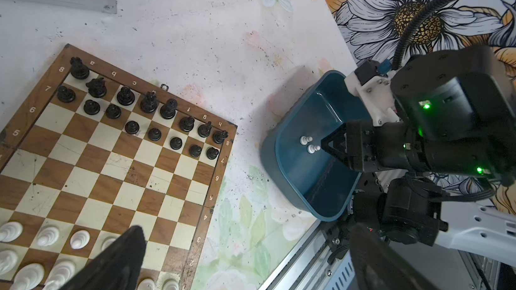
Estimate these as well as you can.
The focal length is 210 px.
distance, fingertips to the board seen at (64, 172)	9.4 inches
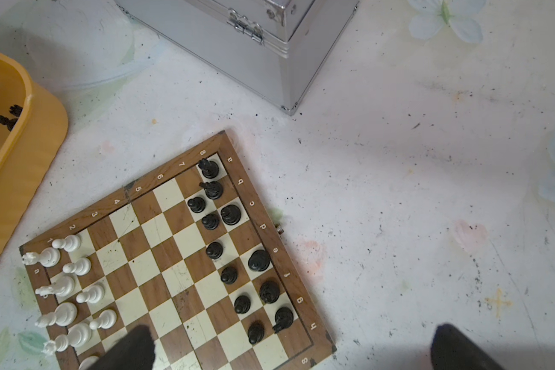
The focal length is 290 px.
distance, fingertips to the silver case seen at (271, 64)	8.2 inches
